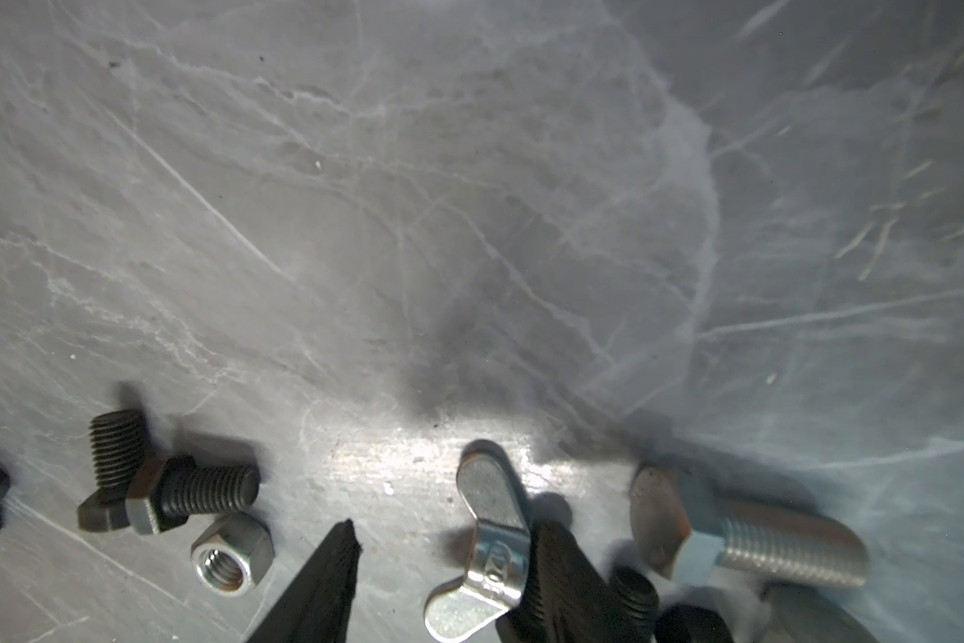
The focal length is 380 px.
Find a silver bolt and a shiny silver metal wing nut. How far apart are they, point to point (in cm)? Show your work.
Silver bolt: pixel (696, 531), depth ~ 8.3 cm
Shiny silver metal wing nut: pixel (468, 601), depth ~ 11.2 cm
Difference in the image plane ~ 5.9 cm
Depth difference = 11.2 - 8.3 = 2.9 cm
Straight-line distance = sqrt(difference in the image plane**2 + depth difference**2) = sqrt(5.9**2 + 2.9**2) = 6.6 cm
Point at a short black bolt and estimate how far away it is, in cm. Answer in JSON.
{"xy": [117, 428], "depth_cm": 12.5}
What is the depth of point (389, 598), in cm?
13.7
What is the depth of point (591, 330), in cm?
9.9
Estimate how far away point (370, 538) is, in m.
0.13
